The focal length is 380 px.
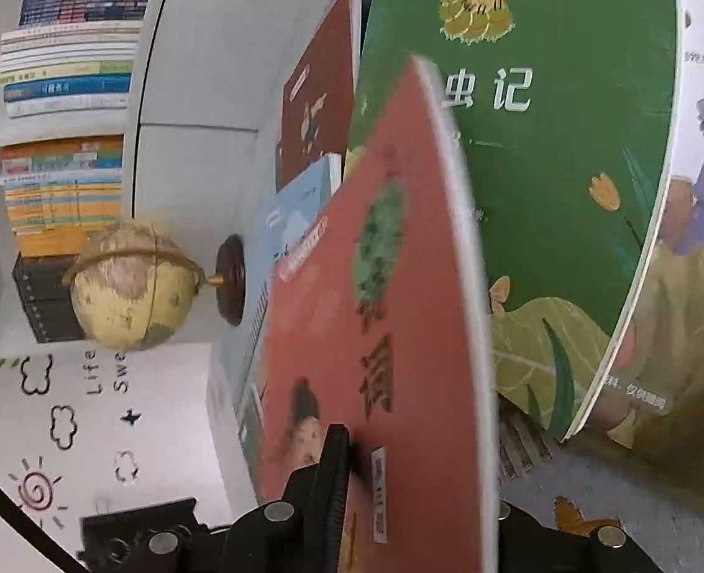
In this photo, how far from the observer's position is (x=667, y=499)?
7.8 centimetres

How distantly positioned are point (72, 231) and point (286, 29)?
46.7 centimetres

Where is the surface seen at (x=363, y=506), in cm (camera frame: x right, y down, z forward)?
(0.3, 6.5, 10.1)

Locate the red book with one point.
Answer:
(404, 335)

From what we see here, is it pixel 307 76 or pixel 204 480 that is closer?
pixel 307 76

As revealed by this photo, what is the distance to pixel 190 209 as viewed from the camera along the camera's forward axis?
1.838 ft

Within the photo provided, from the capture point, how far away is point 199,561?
60 mm

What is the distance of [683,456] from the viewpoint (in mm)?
71

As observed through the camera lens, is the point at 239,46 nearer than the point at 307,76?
No

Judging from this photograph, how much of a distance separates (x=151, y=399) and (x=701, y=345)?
2.06m

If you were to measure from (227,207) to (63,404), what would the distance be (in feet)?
5.55

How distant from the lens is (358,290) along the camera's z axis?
0.401 ft

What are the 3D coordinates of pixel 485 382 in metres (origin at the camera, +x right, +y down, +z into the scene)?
(0.026, 0.018, 0.069)

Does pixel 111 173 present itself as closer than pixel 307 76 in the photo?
No

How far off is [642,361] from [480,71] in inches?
4.49

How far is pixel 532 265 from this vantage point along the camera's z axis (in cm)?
10.9

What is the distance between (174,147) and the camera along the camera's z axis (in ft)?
1.56

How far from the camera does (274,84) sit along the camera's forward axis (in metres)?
0.45
